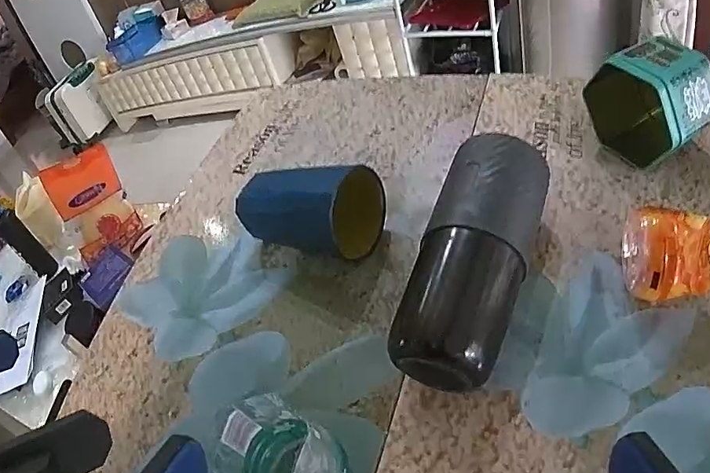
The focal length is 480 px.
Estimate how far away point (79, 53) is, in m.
2.254
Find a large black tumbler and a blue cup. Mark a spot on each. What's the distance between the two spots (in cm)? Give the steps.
Large black tumbler: pixel (470, 284), depth ~ 28.4 cm
Blue cup: pixel (312, 209), depth ~ 34.5 cm
Difference across the image ~ 12.1 cm
Depth difference = 34.5 - 28.4 = 6.1 cm
Straight-line distance = sqrt(difference across the image**2 + depth difference**2) = sqrt(12.1**2 + 6.1**2) = 13.6 cm
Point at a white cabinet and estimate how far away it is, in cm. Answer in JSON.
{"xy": [250, 67], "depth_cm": 178.1}
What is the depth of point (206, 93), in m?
1.940
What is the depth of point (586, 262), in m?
0.348
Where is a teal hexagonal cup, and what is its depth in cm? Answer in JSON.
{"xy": [650, 103], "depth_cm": 33.0}
